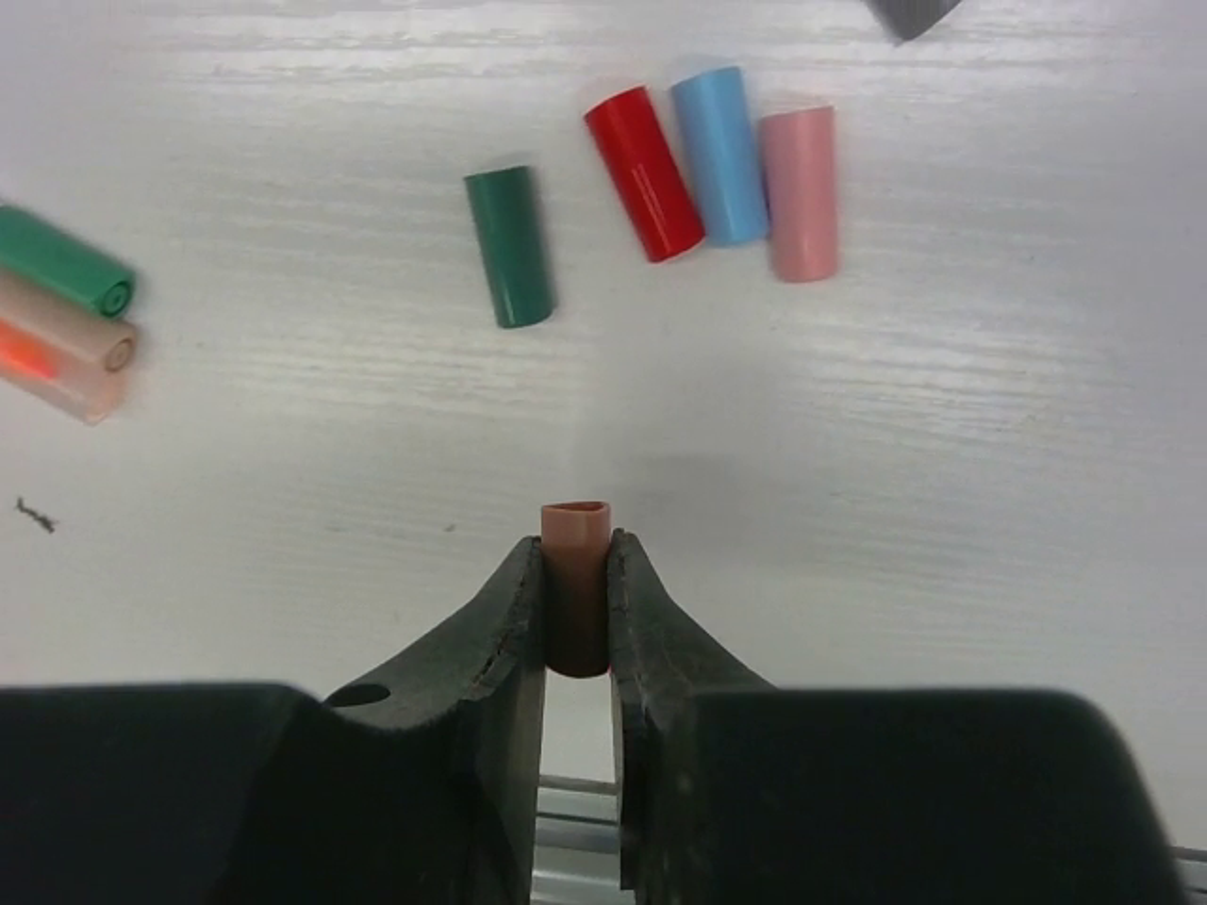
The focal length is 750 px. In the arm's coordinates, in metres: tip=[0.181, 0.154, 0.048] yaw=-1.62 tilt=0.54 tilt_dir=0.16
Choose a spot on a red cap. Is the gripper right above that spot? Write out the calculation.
Red cap: pixel (627, 131)
Spot straight below the gripper: (580, 553)
Error right in the picture ≈ 0.009 m
Error up in the picture ≈ 0.080 m
Picture right, in the arm's axes = (cos(yaw), sin(yaw)) = (cos(-1.62), sin(-1.62)) = (-0.049, -0.999)
Picture up, in the arm's axes = (-sin(yaw), cos(yaw)) = (0.999, -0.049)
Move = error right × picture right + error up × picture up = 0.009 × (-0.049, -0.999) + 0.080 × (0.999, -0.049) = (0.079, -0.013) m
New position = tip + move = (0.181, 0.154) + (0.079, -0.013) = (0.260, 0.141) m
Length of the move = √(0.079² + (-0.013)²) = 0.080 m
Lined up (within 0.02 m)? 0.080 ≥ 0.02, so no
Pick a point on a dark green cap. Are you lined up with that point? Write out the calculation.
Dark green cap: pixel (504, 206)
Spot straight below the gripper: (580, 553)
Error right in the picture ≈ -0.015 m
Error up in the picture ≈ 0.066 m
Picture right, in the arm's axes = (cos(yaw), sin(yaw)) = (cos(-1.62), sin(-1.62)) = (-0.049, -0.999)
Picture up, in the arm's axes = (-sin(yaw), cos(yaw)) = (0.999, -0.049)
Move = error right × picture right + error up × picture up = -0.015 × (-0.049, -0.999) + 0.066 × (0.999, -0.049) = (0.067, 0.012) m
New position = tip + move = (0.181, 0.154) + (0.067, 0.012) = (0.248, 0.166) m
Length of the move = √(0.067² + 0.012²) = 0.068 m
Lined up (within 0.02 m)? 0.068 ≥ 0.02, so no
